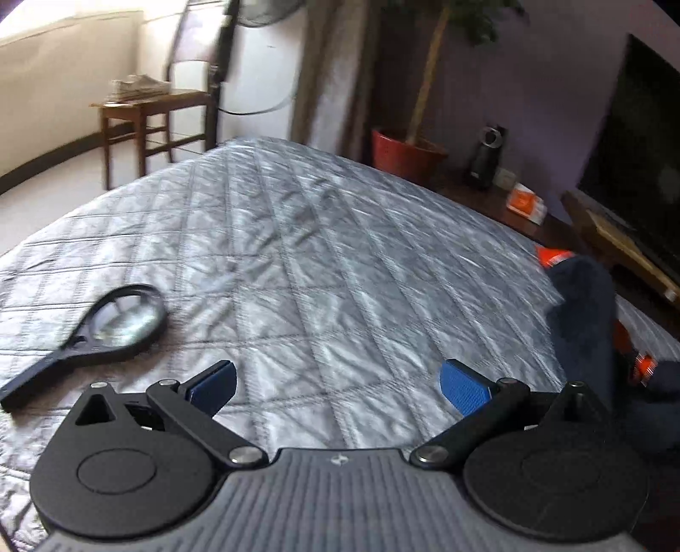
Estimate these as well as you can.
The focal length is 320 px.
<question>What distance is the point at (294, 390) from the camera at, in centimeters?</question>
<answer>19.9 cm</answer>
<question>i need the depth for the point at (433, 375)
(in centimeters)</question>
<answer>22.8 cm</answer>
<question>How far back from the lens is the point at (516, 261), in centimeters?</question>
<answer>39.2 cm</answer>
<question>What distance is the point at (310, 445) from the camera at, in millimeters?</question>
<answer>171 mm</answer>
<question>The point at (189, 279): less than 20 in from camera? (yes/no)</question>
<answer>yes</answer>
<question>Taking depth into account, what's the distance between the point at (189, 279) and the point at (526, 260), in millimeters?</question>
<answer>430 mm</answer>
